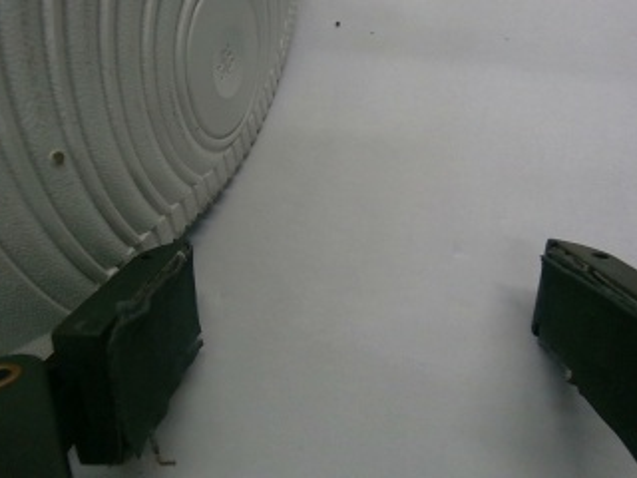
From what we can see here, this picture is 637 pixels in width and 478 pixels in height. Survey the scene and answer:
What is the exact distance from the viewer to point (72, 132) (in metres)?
0.070

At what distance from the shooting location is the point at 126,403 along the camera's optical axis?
0.201 feet

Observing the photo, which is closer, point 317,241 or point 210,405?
point 210,405

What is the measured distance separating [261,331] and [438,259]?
49 millimetres

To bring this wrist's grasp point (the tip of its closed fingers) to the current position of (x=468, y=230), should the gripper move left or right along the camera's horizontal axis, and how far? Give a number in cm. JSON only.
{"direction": "right", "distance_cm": 3.0}

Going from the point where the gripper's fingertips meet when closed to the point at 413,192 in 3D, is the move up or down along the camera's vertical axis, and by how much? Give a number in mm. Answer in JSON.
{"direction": "up", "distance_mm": 20}

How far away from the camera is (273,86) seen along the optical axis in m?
0.139

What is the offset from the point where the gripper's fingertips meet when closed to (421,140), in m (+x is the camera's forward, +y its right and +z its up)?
(0.020, 0.020, 0.037)

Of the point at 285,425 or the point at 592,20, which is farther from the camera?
the point at 592,20

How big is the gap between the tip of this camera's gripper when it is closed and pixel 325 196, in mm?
24

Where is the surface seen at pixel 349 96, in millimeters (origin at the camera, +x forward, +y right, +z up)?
(143, 10, 47)

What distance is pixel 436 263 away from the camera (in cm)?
11.2

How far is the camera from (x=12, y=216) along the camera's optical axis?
65 millimetres

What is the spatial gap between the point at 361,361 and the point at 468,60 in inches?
4.37

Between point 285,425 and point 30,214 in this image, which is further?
point 285,425

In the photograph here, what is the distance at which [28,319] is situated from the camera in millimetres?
67

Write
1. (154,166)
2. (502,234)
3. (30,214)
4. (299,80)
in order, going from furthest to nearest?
(299,80), (502,234), (154,166), (30,214)

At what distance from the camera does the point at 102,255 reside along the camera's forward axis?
7.5 cm

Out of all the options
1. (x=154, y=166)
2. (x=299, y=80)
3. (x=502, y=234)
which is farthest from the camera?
(x=299, y=80)

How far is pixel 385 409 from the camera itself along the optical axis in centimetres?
9.6

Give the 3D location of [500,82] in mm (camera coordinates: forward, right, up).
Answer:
(143, 61, 52)

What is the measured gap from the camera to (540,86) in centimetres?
14.1

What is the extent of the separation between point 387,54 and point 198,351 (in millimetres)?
119

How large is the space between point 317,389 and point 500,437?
0.134ft

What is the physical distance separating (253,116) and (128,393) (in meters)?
0.087

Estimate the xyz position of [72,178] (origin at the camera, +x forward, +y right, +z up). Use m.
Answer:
(0.073, -0.041, 0.010)

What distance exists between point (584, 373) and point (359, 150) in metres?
0.084
